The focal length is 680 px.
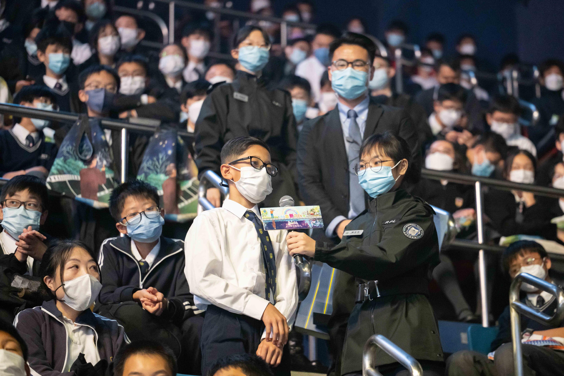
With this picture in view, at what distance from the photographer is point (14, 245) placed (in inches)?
169

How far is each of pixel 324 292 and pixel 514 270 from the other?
181 centimetres

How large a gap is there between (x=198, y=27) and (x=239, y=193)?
18.8 feet

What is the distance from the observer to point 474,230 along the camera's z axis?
20.3 ft

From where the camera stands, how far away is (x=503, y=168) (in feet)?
23.2

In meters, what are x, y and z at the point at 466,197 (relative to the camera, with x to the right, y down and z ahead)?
(1.75, 0.09, 6.48)

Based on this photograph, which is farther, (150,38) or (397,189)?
(150,38)

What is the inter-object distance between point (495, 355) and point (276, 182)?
6.17 feet

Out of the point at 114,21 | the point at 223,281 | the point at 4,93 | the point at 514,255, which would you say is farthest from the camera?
the point at 114,21

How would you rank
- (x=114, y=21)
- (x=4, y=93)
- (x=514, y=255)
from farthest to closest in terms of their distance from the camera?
1. (x=114, y=21)
2. (x=4, y=93)
3. (x=514, y=255)

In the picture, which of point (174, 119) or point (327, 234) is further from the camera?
point (174, 119)

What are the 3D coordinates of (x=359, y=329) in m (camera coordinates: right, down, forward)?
(0.39, 0.72, 3.48)

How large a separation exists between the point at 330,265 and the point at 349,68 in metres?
1.95

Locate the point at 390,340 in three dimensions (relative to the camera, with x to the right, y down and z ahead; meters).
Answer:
(0.53, 0.74, 3.34)

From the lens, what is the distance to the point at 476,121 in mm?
9305

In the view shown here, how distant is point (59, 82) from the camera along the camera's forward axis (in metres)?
6.63

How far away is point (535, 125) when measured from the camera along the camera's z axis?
9.46 metres

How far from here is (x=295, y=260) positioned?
133 inches

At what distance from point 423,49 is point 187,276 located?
28.8 feet

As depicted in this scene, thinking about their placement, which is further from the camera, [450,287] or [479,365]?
[450,287]

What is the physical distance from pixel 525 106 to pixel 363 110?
5682 mm

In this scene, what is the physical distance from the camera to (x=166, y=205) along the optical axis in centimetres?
522

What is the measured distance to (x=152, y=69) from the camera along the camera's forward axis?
7.91m
